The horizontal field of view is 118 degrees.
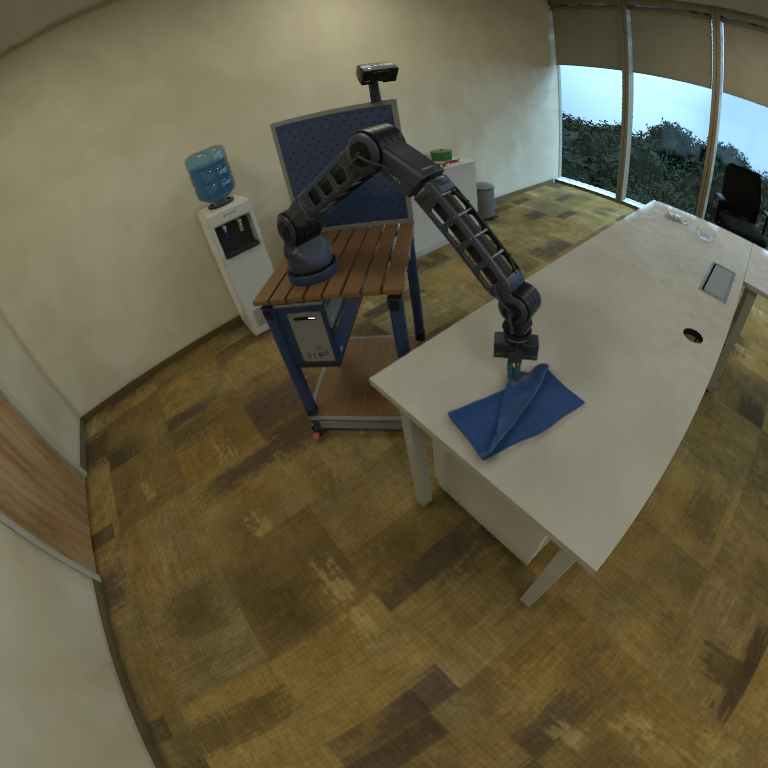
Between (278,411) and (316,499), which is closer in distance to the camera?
(316,499)

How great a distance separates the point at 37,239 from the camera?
1.519m

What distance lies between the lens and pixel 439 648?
110.7 cm

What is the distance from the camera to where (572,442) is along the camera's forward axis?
0.795m

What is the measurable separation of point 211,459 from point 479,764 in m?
1.914

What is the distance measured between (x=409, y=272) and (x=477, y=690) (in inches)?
70.96

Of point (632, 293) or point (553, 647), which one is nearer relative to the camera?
point (553, 647)

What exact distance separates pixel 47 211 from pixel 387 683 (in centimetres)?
305.7

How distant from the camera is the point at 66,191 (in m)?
1.509

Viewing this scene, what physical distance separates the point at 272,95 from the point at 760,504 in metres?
3.832

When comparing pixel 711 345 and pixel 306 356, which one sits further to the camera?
pixel 306 356

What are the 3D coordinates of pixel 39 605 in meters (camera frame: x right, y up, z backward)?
(-1.391, -0.894, -0.849)

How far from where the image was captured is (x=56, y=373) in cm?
200.3

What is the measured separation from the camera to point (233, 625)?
48.84 inches

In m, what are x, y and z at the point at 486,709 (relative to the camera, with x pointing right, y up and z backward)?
(0.354, -1.123, -0.909)

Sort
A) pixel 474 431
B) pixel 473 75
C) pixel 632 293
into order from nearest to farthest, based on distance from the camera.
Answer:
pixel 474 431 → pixel 632 293 → pixel 473 75

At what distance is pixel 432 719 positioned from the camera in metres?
0.915

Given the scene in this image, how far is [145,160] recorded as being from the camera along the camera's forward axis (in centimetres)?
175.4

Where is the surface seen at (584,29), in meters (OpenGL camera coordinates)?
(2.378, 4.204, -2.518)

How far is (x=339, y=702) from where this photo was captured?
996 millimetres

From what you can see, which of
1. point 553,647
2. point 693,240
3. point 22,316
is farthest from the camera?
point 22,316

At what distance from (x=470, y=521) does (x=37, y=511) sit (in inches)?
82.47

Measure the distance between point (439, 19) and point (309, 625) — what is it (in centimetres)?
443.1
